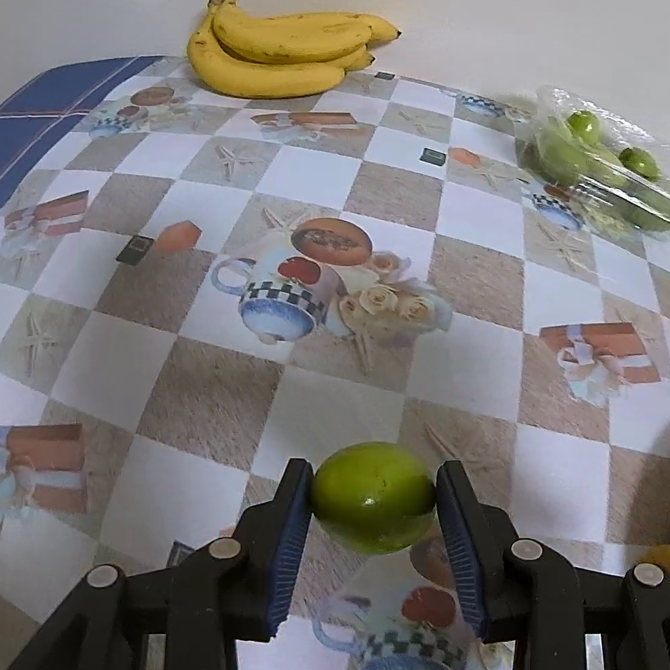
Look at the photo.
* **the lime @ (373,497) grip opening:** 3.4 cm.
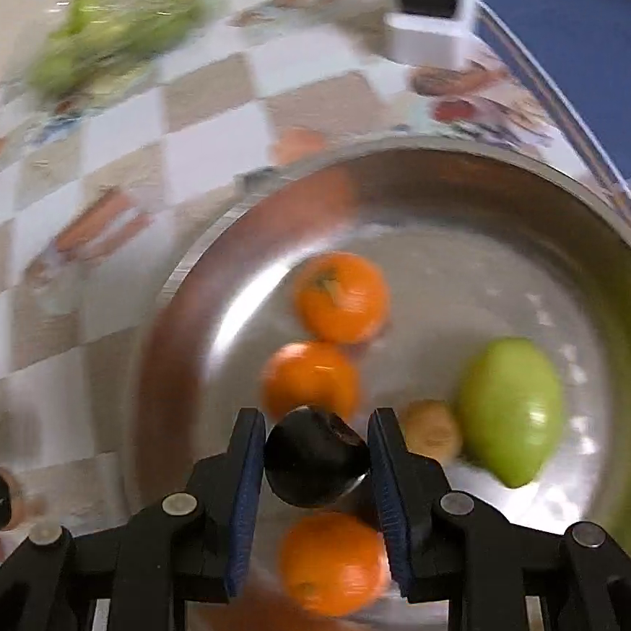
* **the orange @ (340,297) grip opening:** 3.8 cm.
